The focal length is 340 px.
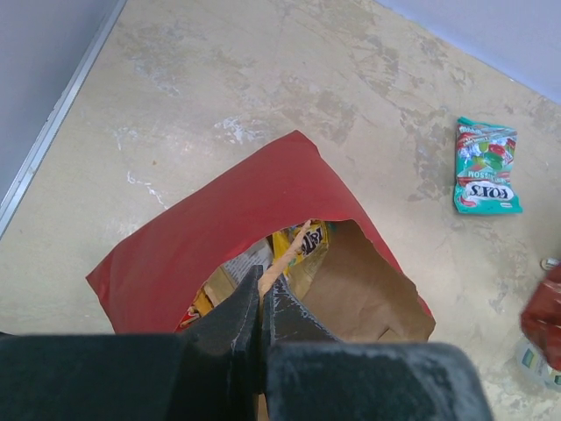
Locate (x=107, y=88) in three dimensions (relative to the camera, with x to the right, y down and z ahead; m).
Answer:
(-0.250, -0.177, 0.476)

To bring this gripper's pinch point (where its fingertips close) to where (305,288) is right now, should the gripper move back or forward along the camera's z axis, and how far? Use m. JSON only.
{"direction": "forward", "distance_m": 0.311}

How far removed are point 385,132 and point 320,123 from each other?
0.394 feet

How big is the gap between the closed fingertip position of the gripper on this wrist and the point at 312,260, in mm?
319

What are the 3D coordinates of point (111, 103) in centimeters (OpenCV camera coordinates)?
(-24.3, -15.4, 47.5)

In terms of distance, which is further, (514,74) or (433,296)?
(514,74)

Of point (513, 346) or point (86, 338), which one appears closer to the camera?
point (86, 338)

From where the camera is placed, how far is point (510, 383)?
0.586m

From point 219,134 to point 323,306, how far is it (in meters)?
0.290

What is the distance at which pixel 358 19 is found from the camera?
609 mm

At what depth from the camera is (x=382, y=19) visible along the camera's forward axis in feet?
2.046

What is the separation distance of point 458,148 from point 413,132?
87 millimetres

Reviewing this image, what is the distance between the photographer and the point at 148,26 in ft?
1.654

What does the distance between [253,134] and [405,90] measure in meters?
0.298

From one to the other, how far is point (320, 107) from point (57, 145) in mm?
388

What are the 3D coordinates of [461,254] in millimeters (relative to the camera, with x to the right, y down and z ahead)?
(310, 72, 596)

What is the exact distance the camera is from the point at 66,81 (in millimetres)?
460

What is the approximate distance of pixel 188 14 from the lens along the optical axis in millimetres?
524

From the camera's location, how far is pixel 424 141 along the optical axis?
60.9cm

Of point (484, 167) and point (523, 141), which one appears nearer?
point (484, 167)

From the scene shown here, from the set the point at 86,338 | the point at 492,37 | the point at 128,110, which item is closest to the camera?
the point at 86,338

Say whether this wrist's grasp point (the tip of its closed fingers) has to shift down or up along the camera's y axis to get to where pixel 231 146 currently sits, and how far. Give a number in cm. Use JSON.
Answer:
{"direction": "up", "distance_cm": 12.6}

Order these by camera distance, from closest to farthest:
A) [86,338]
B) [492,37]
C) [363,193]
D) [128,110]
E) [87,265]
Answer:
1. [86,338]
2. [87,265]
3. [128,110]
4. [363,193]
5. [492,37]

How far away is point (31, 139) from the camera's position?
0.438 meters

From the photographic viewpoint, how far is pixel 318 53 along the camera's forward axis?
0.576 meters

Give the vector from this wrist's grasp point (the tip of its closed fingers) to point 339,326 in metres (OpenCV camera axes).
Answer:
(0.080, 0.124, 0.300)

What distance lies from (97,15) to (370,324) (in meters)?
0.567
